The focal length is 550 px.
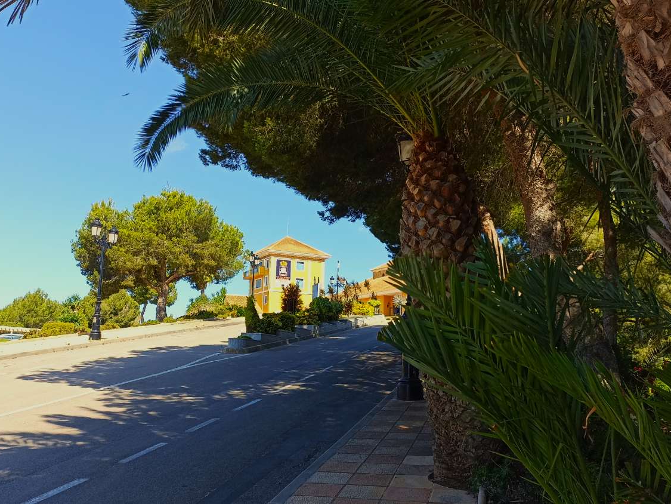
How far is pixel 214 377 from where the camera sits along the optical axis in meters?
13.0

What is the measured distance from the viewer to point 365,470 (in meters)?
5.61

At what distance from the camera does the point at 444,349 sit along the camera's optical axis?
2.28 metres

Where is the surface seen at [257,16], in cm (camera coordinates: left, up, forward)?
(93, 280, 657)

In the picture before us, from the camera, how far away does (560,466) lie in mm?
2099

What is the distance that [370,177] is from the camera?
11598 mm

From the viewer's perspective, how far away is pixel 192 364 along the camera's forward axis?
598 inches

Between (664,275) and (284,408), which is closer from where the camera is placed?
(664,275)

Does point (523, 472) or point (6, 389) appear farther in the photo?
point (6, 389)

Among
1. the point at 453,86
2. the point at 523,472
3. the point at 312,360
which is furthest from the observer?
the point at 312,360

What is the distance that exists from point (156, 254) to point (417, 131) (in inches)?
1484

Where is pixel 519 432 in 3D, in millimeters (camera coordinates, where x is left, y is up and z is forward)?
(-733, -718, 2217)

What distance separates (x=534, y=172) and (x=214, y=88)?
4390 millimetres

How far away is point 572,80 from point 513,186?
7.18 m

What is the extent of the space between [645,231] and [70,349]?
787 inches

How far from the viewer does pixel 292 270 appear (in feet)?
213

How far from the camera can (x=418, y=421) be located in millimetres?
8168

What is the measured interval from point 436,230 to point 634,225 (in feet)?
7.30

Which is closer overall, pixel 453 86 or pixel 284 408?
pixel 453 86

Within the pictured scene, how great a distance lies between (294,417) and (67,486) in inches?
158

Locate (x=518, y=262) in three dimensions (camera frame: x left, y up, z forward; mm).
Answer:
(-924, -53, 2813)

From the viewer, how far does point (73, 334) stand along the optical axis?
24.1 metres

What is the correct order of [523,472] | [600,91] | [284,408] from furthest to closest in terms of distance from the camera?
[284,408]
[523,472]
[600,91]
